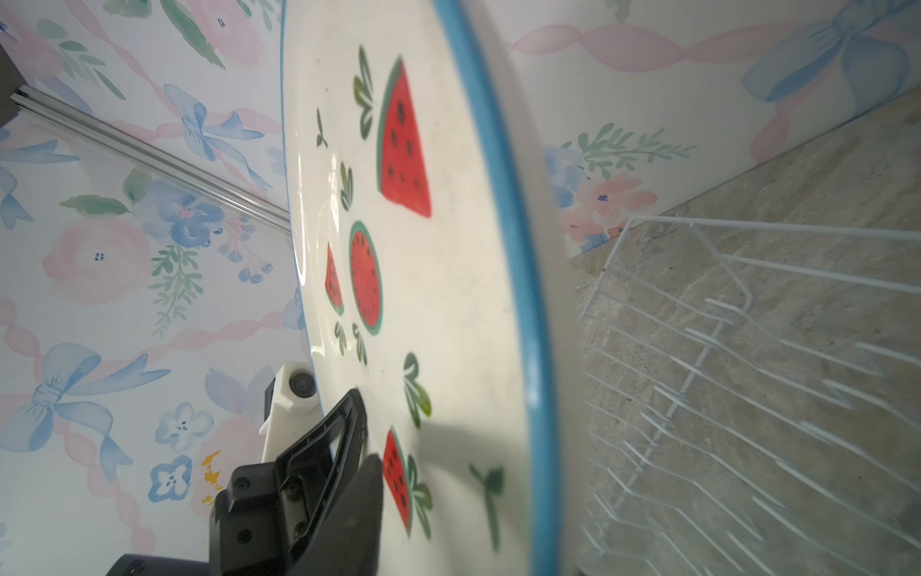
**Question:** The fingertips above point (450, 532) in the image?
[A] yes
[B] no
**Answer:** A

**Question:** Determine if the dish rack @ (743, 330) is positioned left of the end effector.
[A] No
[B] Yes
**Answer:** A

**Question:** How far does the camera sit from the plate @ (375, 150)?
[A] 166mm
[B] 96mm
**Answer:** B

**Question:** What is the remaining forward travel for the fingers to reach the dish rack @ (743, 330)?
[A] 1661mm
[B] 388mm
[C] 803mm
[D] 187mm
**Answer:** D

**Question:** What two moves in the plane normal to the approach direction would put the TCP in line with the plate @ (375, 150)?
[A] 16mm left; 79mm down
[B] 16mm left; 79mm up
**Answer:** B

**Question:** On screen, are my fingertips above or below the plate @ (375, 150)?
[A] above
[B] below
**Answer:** B

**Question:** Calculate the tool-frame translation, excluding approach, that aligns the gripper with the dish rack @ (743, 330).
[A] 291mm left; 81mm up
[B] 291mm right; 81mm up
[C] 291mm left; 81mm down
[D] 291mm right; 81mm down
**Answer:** D

